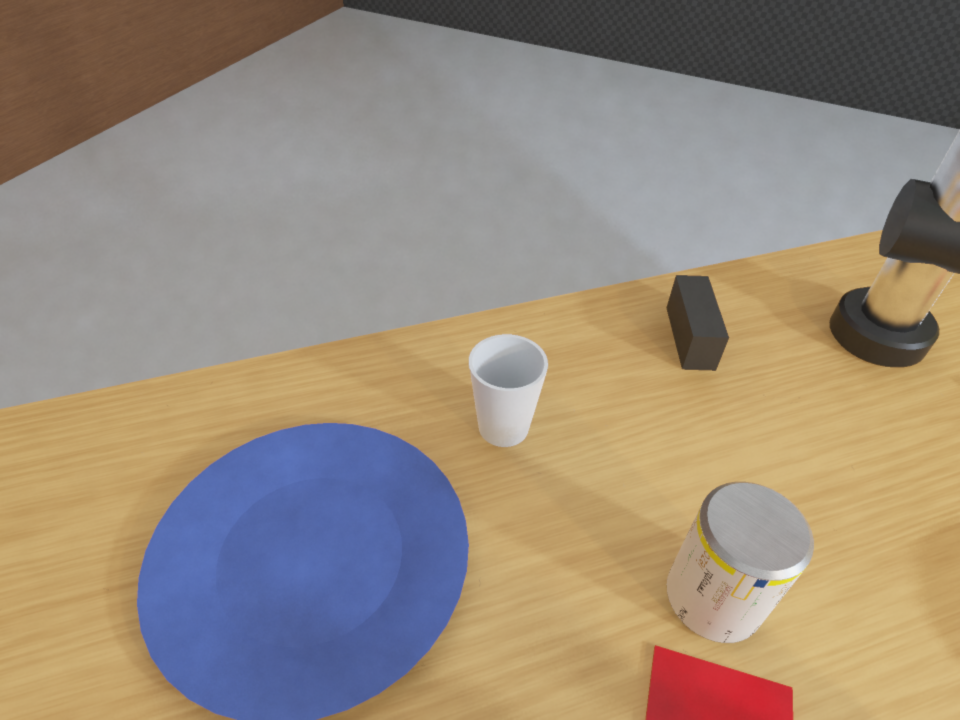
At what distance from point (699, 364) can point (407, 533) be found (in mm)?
350

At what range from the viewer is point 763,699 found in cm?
46.3

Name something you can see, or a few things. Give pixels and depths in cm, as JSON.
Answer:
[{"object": "block", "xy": [696, 323], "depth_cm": 67.2}, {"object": "cup", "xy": [506, 370], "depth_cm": 61.6}]

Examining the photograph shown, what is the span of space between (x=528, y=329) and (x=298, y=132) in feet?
7.008

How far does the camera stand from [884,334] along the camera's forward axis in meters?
0.685

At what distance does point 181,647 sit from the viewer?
1.546 ft

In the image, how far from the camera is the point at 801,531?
43.7 centimetres

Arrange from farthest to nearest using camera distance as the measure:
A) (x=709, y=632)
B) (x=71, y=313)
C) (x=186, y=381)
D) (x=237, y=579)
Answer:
1. (x=71, y=313)
2. (x=186, y=381)
3. (x=237, y=579)
4. (x=709, y=632)

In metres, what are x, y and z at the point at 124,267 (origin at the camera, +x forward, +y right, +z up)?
(1.938, -1.047, 0.272)

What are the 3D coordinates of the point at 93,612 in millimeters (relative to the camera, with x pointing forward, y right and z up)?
(500, -294, -192)

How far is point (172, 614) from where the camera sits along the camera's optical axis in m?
0.488

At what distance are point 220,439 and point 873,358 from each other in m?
0.668

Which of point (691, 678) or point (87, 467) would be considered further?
point (87, 467)

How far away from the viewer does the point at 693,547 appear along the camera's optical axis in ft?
1.500

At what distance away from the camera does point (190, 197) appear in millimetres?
2208

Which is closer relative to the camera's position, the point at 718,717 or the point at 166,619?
the point at 718,717

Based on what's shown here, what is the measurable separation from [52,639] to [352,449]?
0.855 ft

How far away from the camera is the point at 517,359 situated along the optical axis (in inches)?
23.83
